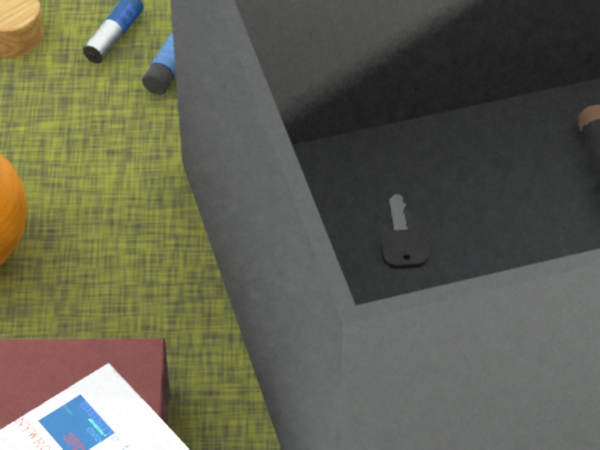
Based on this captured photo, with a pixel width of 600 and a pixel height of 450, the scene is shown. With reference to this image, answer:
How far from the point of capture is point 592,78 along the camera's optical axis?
3.796 ft

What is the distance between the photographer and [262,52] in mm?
1064

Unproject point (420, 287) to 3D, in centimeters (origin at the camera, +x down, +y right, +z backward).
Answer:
(3.3, 6.4, -105.7)

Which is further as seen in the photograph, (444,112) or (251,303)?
(444,112)

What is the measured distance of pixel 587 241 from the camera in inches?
42.40

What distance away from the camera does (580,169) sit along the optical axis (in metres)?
1.112

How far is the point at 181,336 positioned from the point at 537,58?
267mm

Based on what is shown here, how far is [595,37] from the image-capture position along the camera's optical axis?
1131 mm

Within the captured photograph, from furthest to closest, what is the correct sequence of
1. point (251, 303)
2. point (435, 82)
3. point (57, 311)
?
point (435, 82)
point (57, 311)
point (251, 303)

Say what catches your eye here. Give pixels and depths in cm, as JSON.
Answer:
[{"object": "battery", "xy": [112, 30], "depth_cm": 117.2}]

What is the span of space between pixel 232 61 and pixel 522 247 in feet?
0.856

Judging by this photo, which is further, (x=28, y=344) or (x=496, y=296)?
(x=28, y=344)

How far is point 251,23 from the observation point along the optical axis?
104.5 cm

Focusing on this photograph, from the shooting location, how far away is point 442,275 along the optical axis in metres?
1.062

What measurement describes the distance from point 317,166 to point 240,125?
22.0cm

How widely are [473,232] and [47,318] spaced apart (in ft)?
0.774

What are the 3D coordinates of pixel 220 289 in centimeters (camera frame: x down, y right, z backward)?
(3.4, -4.2, -106.0)

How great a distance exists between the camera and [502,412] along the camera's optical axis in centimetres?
84.5
